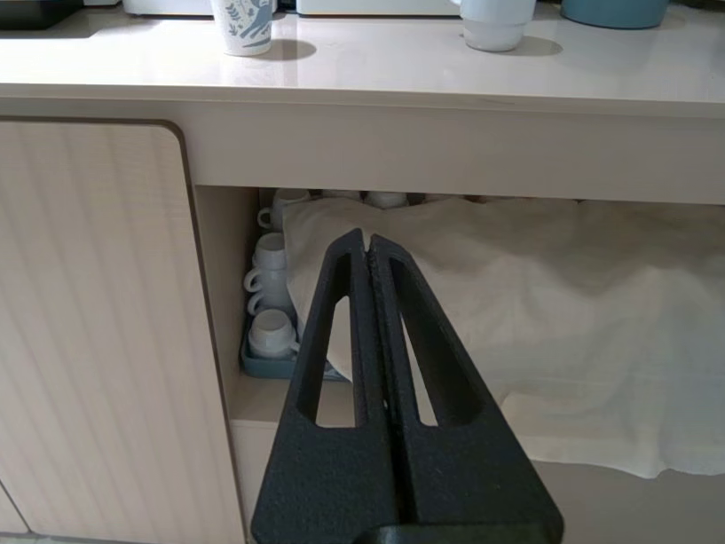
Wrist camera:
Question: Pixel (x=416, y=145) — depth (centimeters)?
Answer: Pixel (x=416, y=145) sits about 55.4 centimeters away.

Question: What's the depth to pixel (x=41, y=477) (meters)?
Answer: Approximately 0.907 meters.

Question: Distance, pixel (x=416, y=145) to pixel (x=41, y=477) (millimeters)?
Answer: I'd say 817 millimeters.

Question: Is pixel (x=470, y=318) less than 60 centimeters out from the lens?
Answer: no

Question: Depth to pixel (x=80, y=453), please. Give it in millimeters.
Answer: Approximately 857 millimeters.

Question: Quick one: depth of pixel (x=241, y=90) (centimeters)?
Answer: 51.7 centimeters from the camera.

